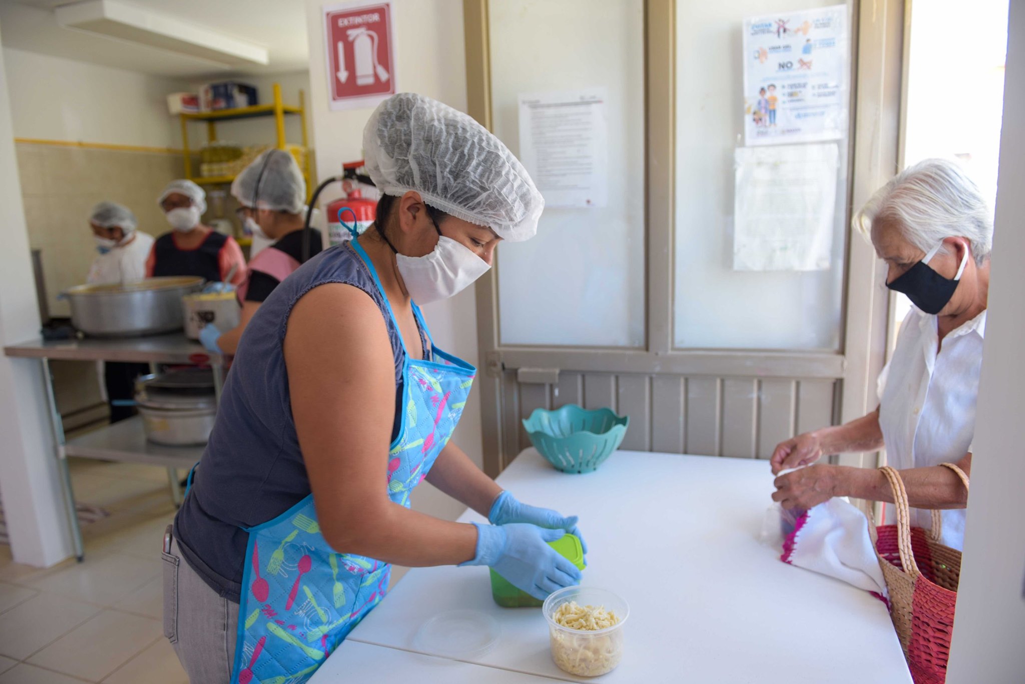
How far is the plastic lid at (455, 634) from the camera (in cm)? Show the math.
Edge pixels: (415, 635), (498, 635)
Physical span ~ 13.2 cm
Span in pixels = 498 - 415 = 83 px
Focal length ~ 650 px
Distance from the camera = focal length * physical span / span in pixels = 650 * 13.2 / 83 = 103.4 cm
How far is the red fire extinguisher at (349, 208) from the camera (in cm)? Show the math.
Edge pixels: (345, 163), (350, 239)
Physical span ~ 22.1 cm
Span in pixels = sqrt((350 - 345)**2 + (239 - 163)**2) = 76 px
Distance from the camera = focal length * physical span / span in pixels = 650 * 22.1 / 76 = 189.0 cm
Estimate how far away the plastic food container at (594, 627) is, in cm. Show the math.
Edge pixels: (585, 586), (585, 677)
Physical span ~ 12.8 cm
Span in pixels = 677 - 586 = 91 px
Distance from the camera = focal length * physical span / span in pixels = 650 * 12.8 / 91 = 91.4 cm
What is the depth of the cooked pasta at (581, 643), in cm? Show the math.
Edge pixels: (586, 604), (586, 677)
Physical span ~ 10.3 cm
Span in pixels = 677 - 604 = 73 px
Distance from the camera = focal length * physical span / span in pixels = 650 * 10.3 / 73 = 91.7 cm
